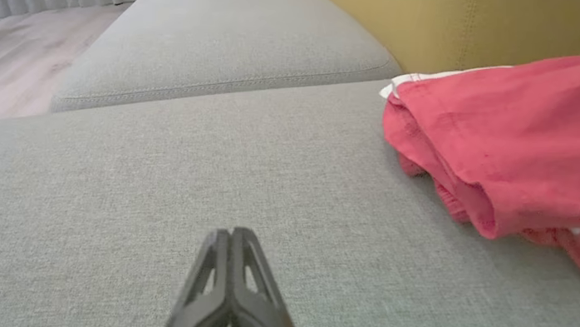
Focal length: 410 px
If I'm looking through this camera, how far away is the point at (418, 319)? About 185 millimetres.
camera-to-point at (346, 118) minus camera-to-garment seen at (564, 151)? About 143 millimetres.
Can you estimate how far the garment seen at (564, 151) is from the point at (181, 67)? About 515 millimetres.
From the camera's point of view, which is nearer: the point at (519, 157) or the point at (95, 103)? The point at (519, 157).
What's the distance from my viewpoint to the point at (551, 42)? About 582 millimetres.
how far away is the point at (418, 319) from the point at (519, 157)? About 94 millimetres.
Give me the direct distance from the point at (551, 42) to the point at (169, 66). About 513 millimetres.
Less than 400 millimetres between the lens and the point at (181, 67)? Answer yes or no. No.
